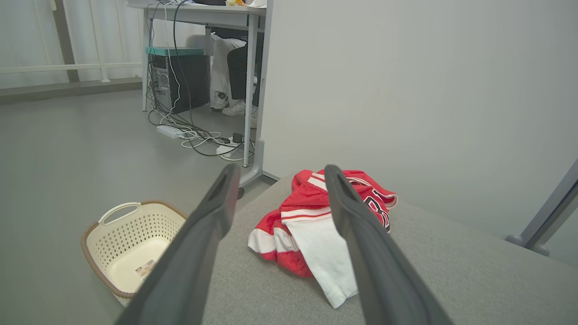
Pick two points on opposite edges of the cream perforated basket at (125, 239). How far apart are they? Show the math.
True span ≈ 25.6 cm
Edge pixels: (99, 278), (153, 201)
Apparent span = √((153 − 99)² + (278 − 201)²) = 94 px
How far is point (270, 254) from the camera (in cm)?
31.1
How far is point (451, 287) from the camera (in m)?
0.30
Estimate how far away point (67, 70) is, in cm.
207.3
